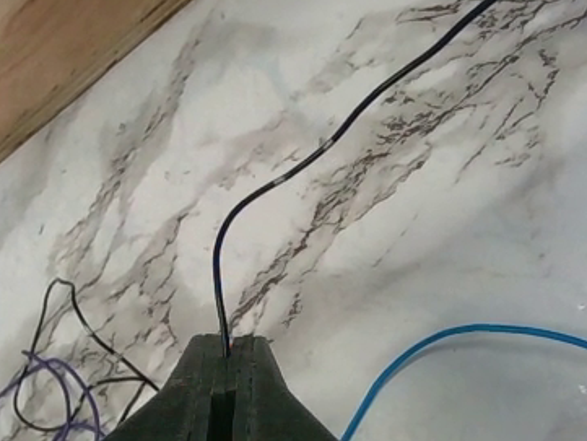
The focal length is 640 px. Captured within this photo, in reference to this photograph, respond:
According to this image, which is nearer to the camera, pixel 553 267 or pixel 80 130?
pixel 553 267

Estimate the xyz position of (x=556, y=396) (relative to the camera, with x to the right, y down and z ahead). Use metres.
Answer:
(0.070, 0.047, 0.170)

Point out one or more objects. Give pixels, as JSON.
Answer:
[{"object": "black wire", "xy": [386, 87]}]

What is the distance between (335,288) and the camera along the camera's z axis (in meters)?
0.210

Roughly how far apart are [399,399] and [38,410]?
16.2 cm

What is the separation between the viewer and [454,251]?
7.64 inches

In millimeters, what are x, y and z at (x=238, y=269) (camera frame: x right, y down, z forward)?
(-20, 18, 231)

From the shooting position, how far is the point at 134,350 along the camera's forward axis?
24.6 centimetres

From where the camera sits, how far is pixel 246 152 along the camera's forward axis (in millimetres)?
243

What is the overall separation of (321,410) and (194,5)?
0.584 feet

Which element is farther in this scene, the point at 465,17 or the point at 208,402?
the point at 465,17

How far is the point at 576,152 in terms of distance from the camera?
184 millimetres

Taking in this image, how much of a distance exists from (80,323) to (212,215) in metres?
0.077

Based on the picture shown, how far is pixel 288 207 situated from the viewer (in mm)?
227

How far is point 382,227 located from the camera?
8.17 inches

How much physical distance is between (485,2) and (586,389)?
0.122m

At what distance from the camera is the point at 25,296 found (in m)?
0.286
